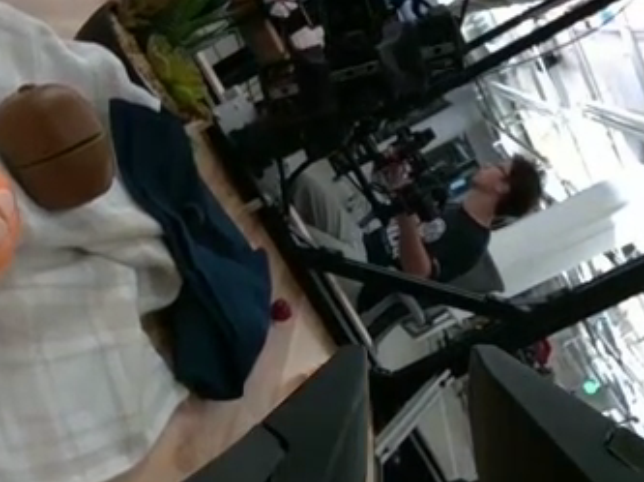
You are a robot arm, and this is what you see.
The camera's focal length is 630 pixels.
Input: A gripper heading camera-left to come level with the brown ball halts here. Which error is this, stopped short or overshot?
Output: stopped short
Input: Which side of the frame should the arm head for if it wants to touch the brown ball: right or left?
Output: left
